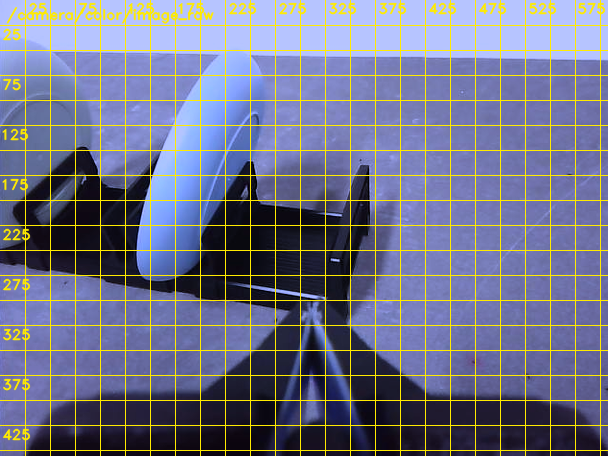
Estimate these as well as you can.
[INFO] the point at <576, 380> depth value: 30.5 cm
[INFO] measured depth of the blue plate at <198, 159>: 27.6 cm
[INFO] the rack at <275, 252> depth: 42.0 cm
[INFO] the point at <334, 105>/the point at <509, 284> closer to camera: the point at <509, 284>
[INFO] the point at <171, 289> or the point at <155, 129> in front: the point at <171, 289>
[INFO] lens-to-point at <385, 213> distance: 44.9 cm
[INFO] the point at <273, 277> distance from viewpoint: 39.6 cm
